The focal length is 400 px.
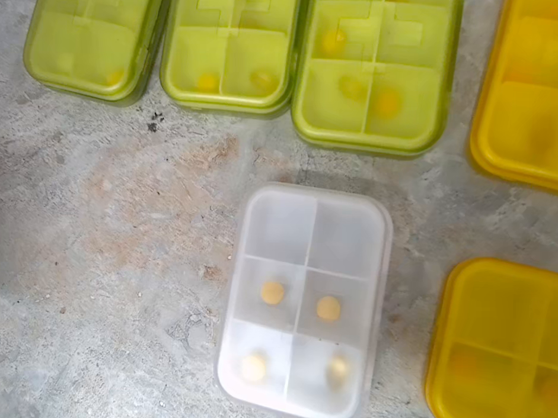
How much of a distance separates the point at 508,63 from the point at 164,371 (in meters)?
0.214

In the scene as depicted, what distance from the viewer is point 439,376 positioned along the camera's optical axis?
0.174m

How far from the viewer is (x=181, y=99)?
8.12 inches

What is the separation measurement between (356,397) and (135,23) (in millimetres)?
207

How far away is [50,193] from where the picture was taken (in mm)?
227

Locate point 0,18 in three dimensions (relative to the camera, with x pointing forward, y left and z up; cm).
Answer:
(25.0, 18.3, 11.6)

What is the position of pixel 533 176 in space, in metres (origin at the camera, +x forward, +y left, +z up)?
(0.183, -0.109, 0.013)

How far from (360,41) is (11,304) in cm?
23.3

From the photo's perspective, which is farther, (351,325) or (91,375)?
(91,375)

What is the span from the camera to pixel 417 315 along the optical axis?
19.6cm

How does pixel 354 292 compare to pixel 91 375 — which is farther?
pixel 91 375

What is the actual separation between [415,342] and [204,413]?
110 millimetres

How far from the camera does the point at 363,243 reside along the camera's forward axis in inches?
7.20

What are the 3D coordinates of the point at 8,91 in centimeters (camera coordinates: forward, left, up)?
(24.1, 17.2, 6.9)

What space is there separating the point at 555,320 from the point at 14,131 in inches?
11.66

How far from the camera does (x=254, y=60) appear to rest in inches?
7.94

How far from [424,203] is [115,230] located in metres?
0.165

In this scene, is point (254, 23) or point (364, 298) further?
point (254, 23)

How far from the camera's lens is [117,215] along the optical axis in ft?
0.723

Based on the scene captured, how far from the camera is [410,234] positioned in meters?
0.202

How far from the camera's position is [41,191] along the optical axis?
0.228 metres
